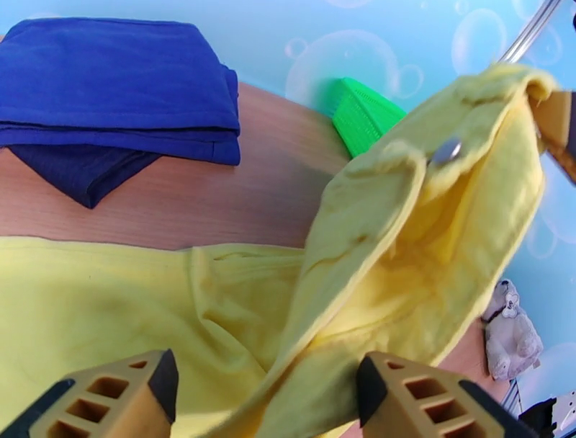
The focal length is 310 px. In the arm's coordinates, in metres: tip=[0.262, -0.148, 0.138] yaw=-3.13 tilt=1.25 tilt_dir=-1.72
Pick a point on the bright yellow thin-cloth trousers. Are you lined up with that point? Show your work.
Bright yellow thin-cloth trousers: at (268, 329)
Spot straight below the gripper: (277, 370)
Gap right in the picture ≈ 0.061 m, ignoring height (the point only appears left of the landing spot because of the viewpoint)
Gap up in the picture ≈ 0.073 m
Picture right, in the arm's axes = (cos(yaw), sin(yaw)) = (cos(-3.13), sin(-3.13)) = (-1.000, -0.012)
Picture up, in the arm's axes = (-sin(yaw), cos(yaw)) = (0.012, -1.000)
Move = gap right * picture right + gap up * picture up = 0.061 * (-1.000, -0.012) + 0.073 * (0.012, -1.000) = (-0.060, -0.074) m
New position = tip + move = (0.262, -0.148) + (-0.060, -0.074) = (0.202, -0.222) m
Distance to move = sqrt((-0.060)^2 + (-0.074)^2) = 0.095 m
Lined up (within 0.02 m)? 0.095 >= 0.02, so no
